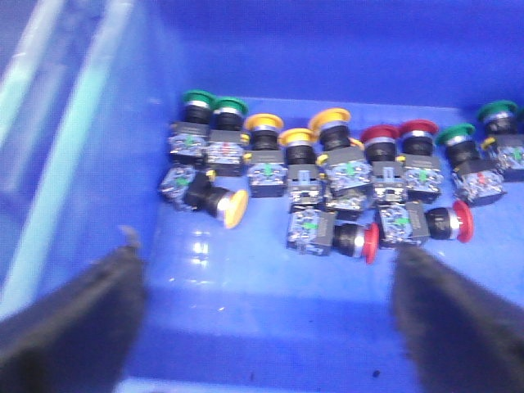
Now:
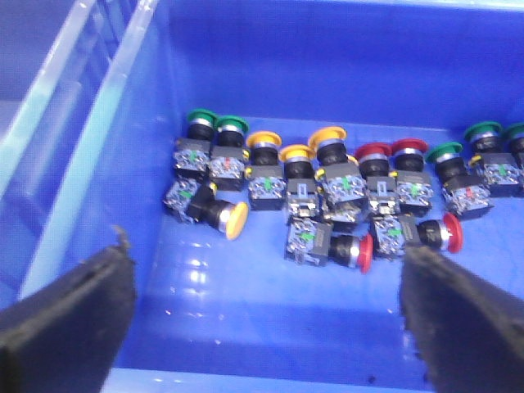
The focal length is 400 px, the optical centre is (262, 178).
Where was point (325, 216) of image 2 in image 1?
[328, 204]
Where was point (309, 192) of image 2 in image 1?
[311, 179]
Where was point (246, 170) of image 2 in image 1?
[246, 155]
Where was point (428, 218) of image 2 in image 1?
[437, 205]
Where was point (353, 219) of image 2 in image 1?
[357, 207]
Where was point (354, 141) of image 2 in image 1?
[360, 122]
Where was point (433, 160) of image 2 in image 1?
[443, 143]
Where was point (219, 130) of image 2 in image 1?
[217, 112]
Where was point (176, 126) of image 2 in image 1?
[171, 108]
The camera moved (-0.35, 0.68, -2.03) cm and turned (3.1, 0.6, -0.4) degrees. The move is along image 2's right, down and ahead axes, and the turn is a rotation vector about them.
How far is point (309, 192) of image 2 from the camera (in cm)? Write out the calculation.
In image 1: (311, 179)
Lens distortion: small
Without the rotation = (311, 179) rotated by (-3.1, -0.6, 0.4) degrees = (307, 201)
Shift in y = 201 - 192 = 9 px, too small to triangulate
Depth by eye ≈ 38.9 cm
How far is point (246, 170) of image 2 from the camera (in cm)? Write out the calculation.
In image 1: (246, 155)
Lens distortion: small
Without the rotation = (246, 155) rotated by (-3.1, -0.6, 0.4) degrees = (242, 177)
Shift in y = 177 - 170 = 7 px, too small to triangulate
Depth by eye ≈ 41.1 cm
